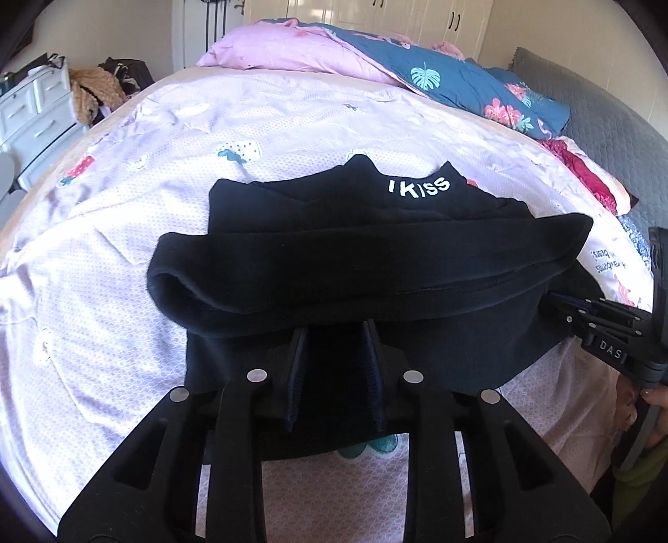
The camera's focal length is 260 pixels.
1. Estimate the camera's range to the blue floral quilt located at [459, 84].
70.9 centimetres
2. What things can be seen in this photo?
A black garment on a bed with a light printed sheet, blue and pink bedding, a grey headboard, a white chest of drawers, cabinets, black grippers and part of a person's hand.
3. How much distance lies between the black garment located at [376, 259] and the blue floral quilt located at [459, 84], point to point?
99.3 centimetres
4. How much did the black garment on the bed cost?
Can't tell from the photo
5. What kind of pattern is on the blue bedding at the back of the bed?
Pink flowers and leaves
6. Estimate, in the real 3D scene, the distance from the point located at [292, 50] to the bed sheet located at [125, 234].
99.7 centimetres
